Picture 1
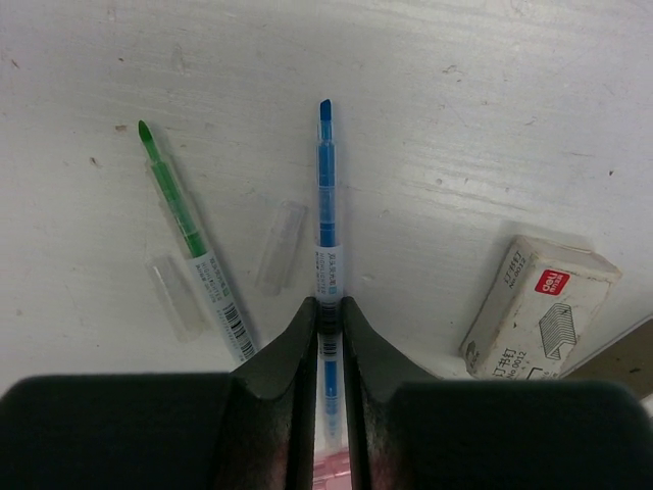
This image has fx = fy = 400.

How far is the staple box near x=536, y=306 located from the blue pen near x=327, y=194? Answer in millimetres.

I'd say 77 mm.

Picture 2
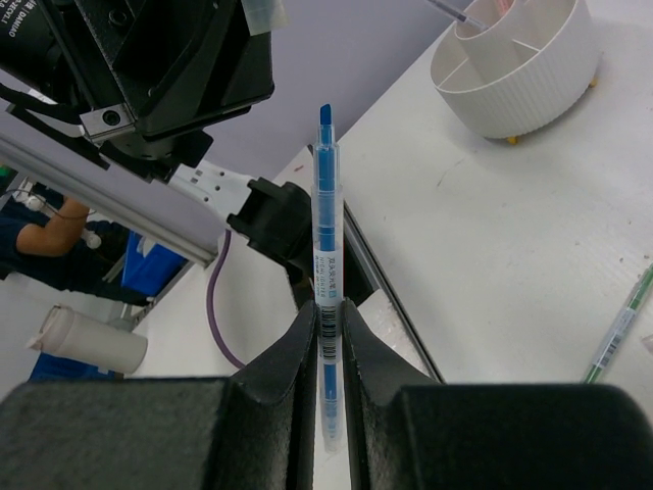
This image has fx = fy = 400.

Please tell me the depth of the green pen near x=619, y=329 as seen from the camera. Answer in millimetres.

286 mm or so.

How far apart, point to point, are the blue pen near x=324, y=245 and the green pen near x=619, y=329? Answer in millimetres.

My estimate is 268 mm.

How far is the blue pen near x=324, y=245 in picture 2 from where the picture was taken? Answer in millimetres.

About 130 mm from the camera.

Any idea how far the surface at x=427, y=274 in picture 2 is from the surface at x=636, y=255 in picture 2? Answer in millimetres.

186 mm

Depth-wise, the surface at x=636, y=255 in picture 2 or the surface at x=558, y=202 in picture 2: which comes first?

Should be the surface at x=636, y=255 in picture 2.

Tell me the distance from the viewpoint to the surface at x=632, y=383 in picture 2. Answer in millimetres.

Depth: 269 mm.

